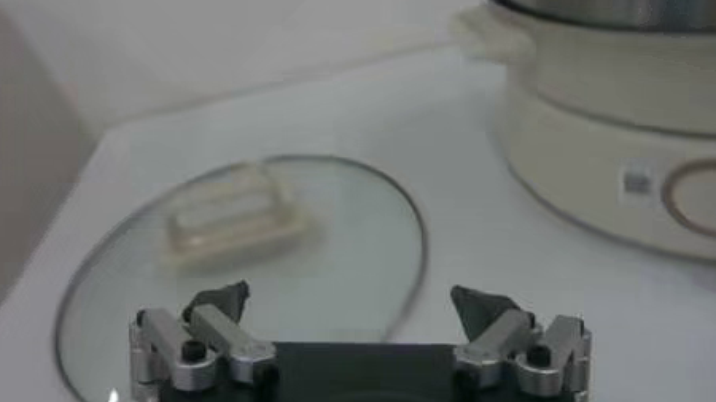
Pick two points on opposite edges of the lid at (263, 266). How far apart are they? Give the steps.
Real size ≈ 28.0 cm
Opposite edges: (55, 343), (417, 211)
Size in the image = √((417 − 55)² + (343 − 211)²) = 385 px
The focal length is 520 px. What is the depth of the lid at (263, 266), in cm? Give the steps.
Distance = focal length × real size ÷ size in the image = 520 × 28.0 ÷ 385 = 37.8 cm
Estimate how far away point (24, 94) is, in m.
0.675
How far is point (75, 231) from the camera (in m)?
0.494
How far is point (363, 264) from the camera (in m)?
0.373
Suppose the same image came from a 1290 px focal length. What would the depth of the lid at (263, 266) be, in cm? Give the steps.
Distance = focal length × real size ÷ size in the image = 1290 × 28.0 ÷ 385 = 93.8 cm
